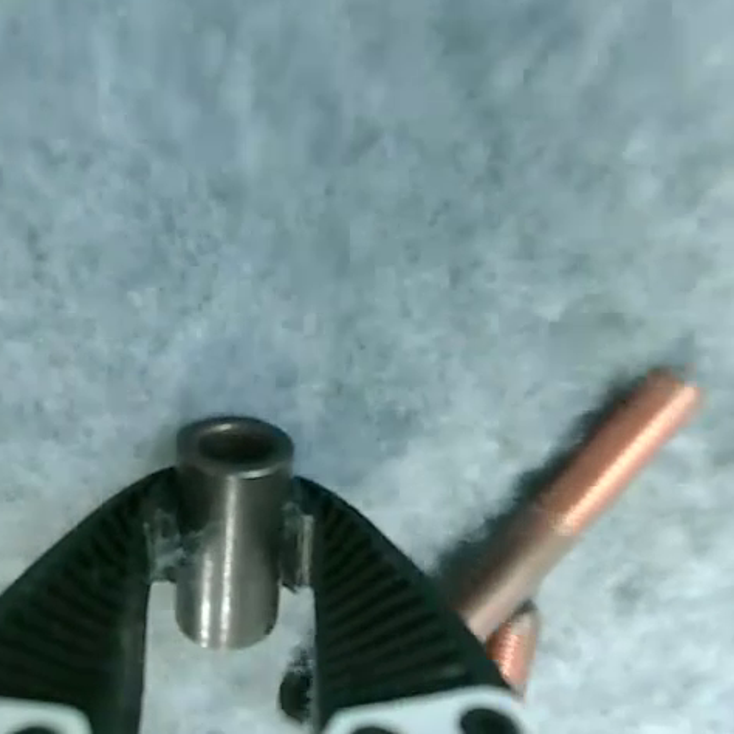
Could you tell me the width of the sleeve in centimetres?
Approx. 1.7 cm.
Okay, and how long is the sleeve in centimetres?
Approx. 3.8 cm.
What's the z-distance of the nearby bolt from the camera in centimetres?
Approx. 11.1 cm.
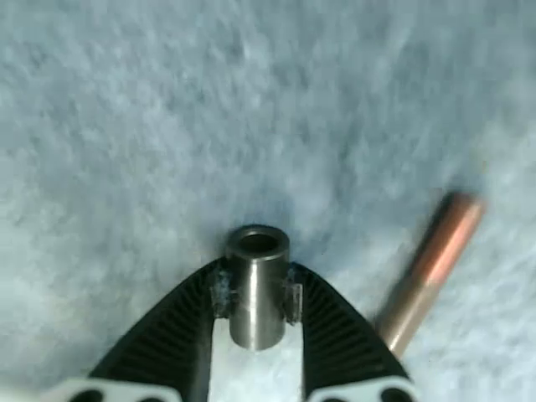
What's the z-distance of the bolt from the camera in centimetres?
Approx. 12.8 cm.
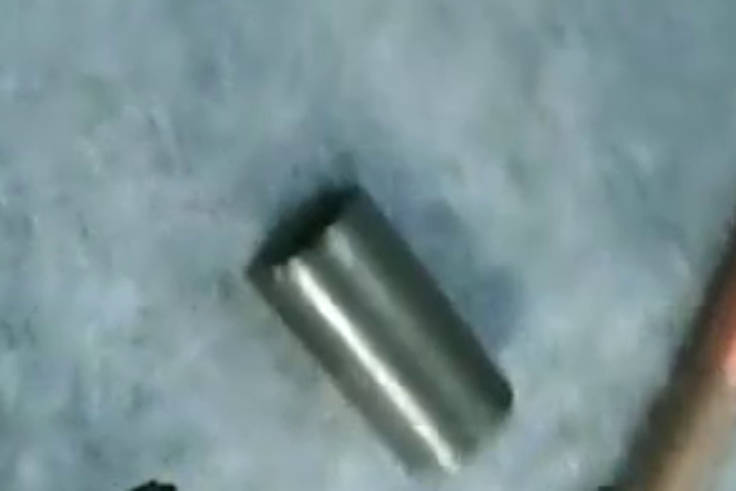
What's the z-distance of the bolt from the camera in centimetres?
Approx. 14.0 cm.
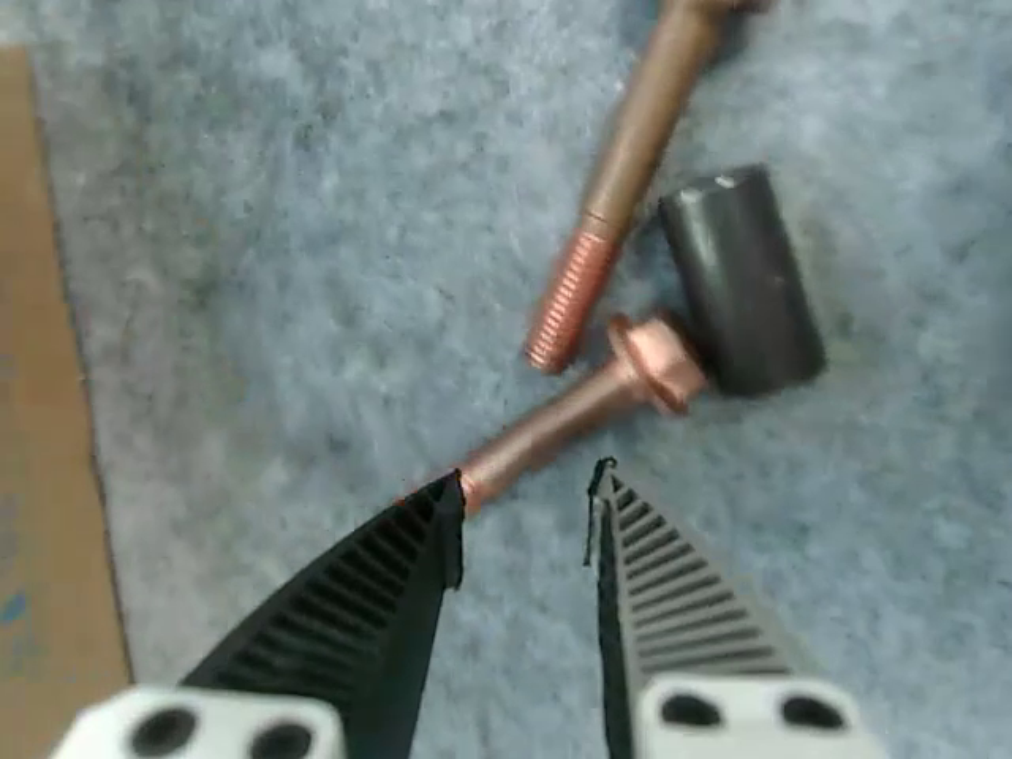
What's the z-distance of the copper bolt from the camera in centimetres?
Approx. 12.7 cm.
